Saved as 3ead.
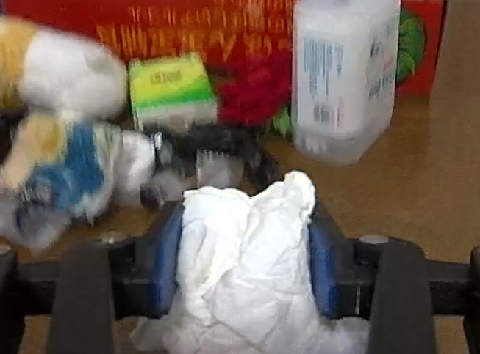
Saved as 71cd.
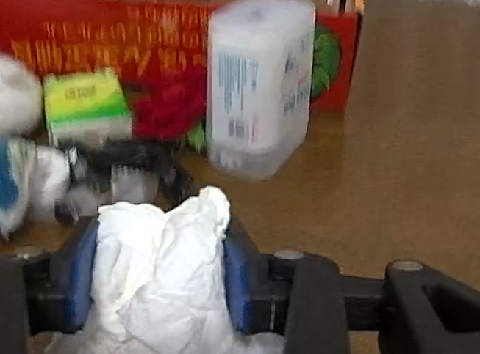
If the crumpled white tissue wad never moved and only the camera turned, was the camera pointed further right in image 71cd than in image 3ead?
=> yes
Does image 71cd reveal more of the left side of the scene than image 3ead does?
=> no
